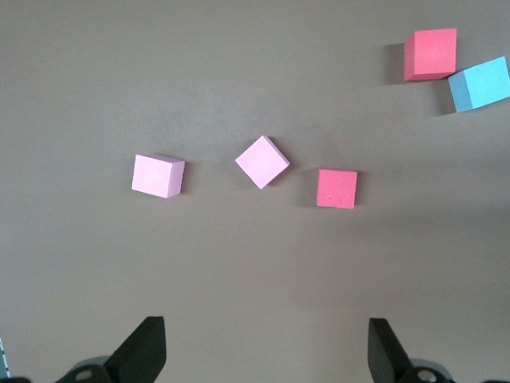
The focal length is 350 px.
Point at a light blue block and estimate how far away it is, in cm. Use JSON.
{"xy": [482, 85], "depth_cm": 51.2}
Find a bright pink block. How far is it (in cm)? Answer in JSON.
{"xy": [337, 185], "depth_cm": 55.6}
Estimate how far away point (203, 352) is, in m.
0.70
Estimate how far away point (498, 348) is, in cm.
65.3
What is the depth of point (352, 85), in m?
0.58
